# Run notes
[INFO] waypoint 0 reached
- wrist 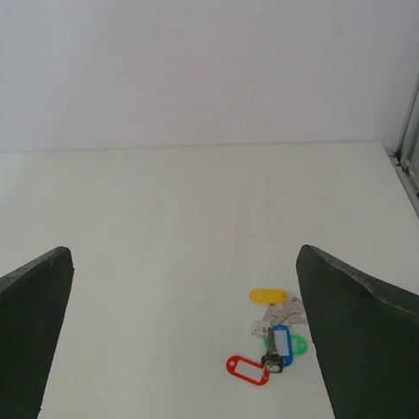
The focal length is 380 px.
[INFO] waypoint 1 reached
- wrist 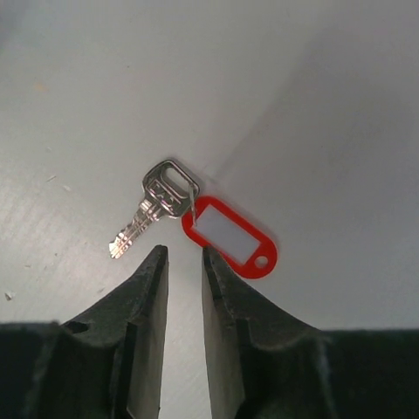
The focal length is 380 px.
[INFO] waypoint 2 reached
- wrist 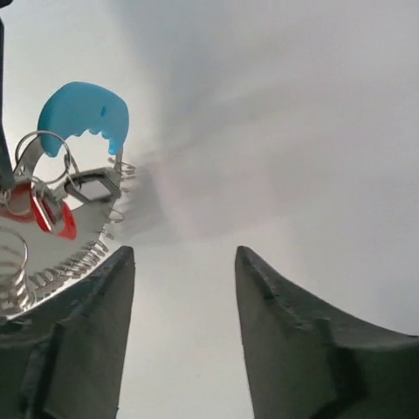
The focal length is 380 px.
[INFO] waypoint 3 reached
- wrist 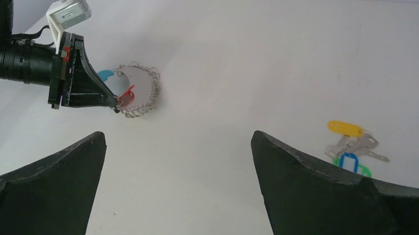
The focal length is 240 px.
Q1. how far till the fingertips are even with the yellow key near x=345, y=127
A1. 136 millimeters

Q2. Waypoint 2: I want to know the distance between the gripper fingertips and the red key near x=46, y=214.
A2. 63 millimeters

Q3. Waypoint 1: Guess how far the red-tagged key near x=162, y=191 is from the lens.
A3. 172 millimeters

